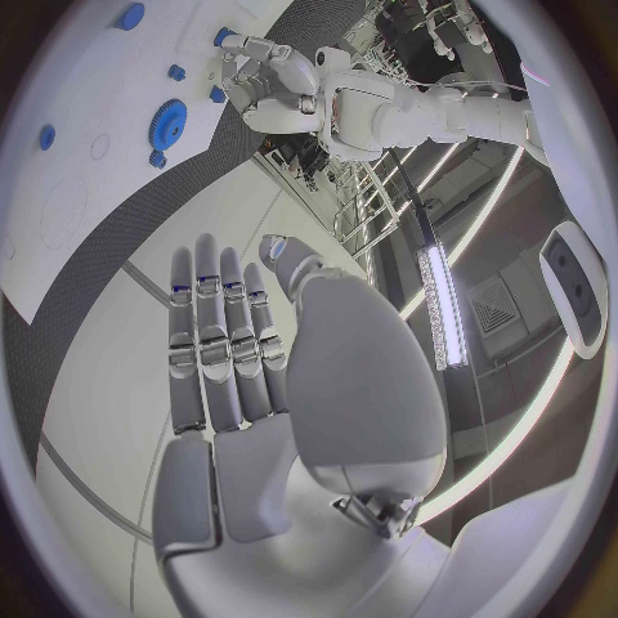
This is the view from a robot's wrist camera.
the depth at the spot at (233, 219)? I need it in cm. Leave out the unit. 115.3
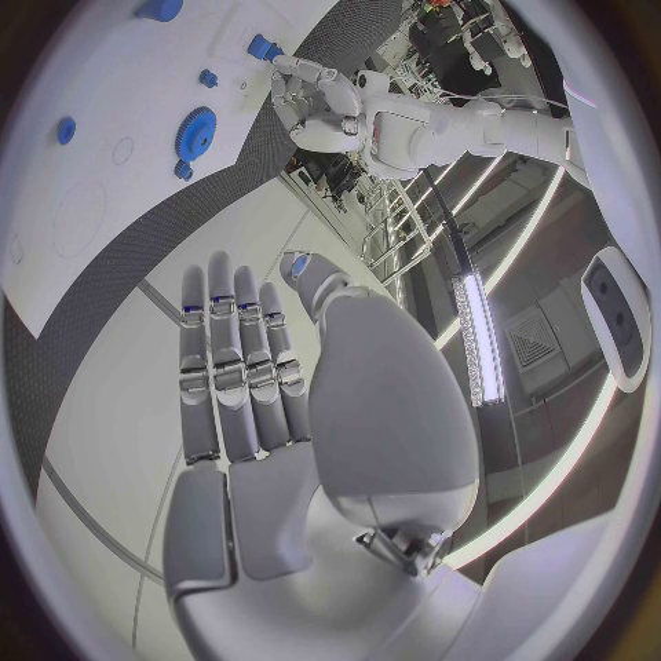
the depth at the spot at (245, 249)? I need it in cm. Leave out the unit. 114.1
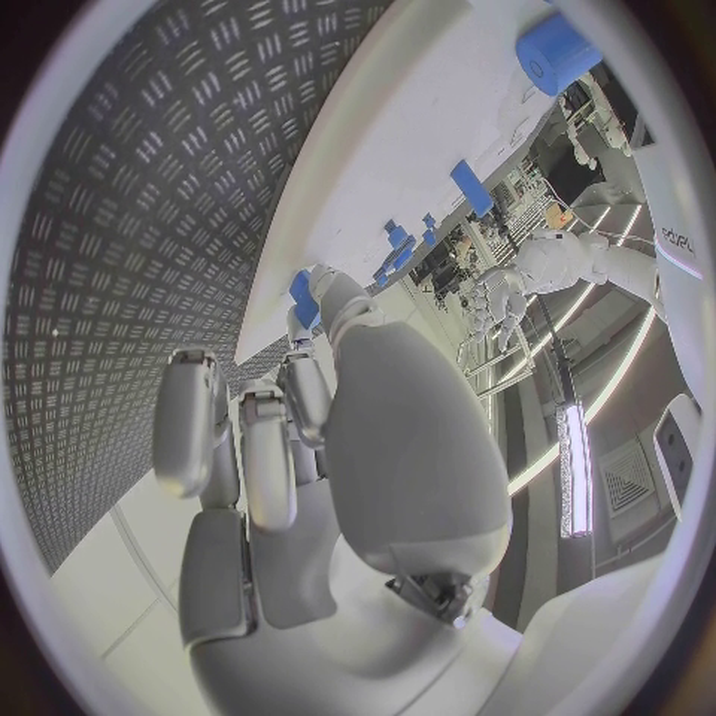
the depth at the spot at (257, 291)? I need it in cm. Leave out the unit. 10.6
